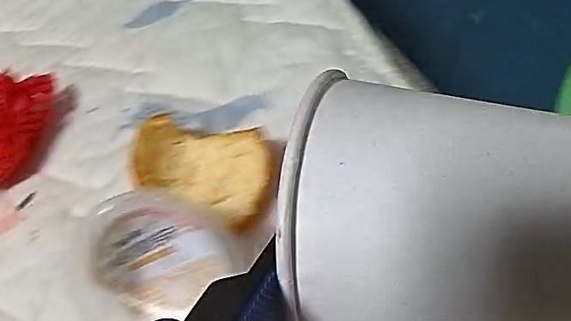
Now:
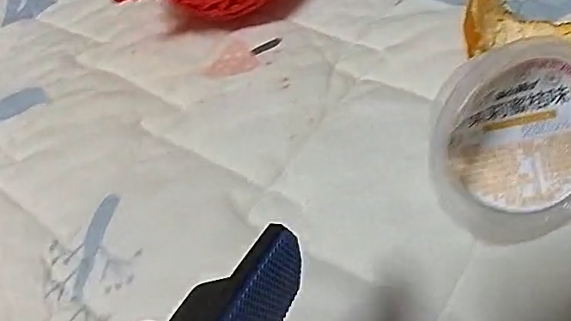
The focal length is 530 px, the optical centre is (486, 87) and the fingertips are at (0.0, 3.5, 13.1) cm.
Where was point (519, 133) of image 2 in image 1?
[157, 268]
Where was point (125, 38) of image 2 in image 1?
out of view
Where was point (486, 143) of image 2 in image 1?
[138, 278]
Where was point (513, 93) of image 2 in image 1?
[129, 240]
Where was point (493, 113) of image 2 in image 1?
[126, 257]
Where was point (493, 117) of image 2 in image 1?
[128, 259]
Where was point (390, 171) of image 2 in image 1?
[97, 308]
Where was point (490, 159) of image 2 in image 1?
[147, 290]
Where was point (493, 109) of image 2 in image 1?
[123, 254]
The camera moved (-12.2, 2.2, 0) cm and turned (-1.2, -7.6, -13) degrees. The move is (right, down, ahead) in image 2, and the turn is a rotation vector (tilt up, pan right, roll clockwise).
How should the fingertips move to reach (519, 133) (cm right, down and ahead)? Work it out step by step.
Same point in image 1: (157, 268)
Lens distortion: too large to triangulate
Depth by eye ≈ 17.7 cm
Right of the camera = (x - centre x) · depth / focal length = (519 - 486) · 17.7 / 530 = 1.1 cm
Down from the camera = (y - centre y) · depth / focal length = (133 - 87) · 17.7 / 530 = 1.5 cm
Offset = (right, down, depth) - fingertips = (1.1, 1.5, 17.7) - (0.0, 3.5, 13.1) = (1.1, -2.0, 4.6) cm
If I closed now, would that point be between the fingertips? no
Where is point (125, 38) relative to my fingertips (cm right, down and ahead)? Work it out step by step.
Same point in image 1: out of view, so can't triangulate
Depth by eye ≈ 22.7 cm
Right of the camera ≈ -18.6 cm
Down from the camera ≈ -2.5 cm
Offset = (right, down, depth) - fingertips = (-18.6, -2.5, 22.7) - (0.0, 3.5, 13.1) = (-18.6, -6.0, 9.6) cm
If I closed now, would that point be between the fingertips? no
